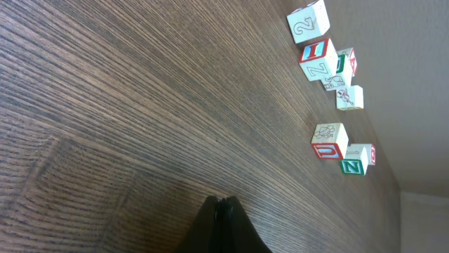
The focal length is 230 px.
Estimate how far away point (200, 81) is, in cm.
14.7
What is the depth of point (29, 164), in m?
0.084
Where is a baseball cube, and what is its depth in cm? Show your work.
Pixel: (330, 140)
Edge pixels: (311, 141), (348, 141)
Span in pixels = 348 - 311 = 37 px
Real span ≈ 4.1 cm
Distance from the camera = focal length * real span / span in pixels = 230 * 4.1 / 37 = 25.5 cm
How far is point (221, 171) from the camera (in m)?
0.156
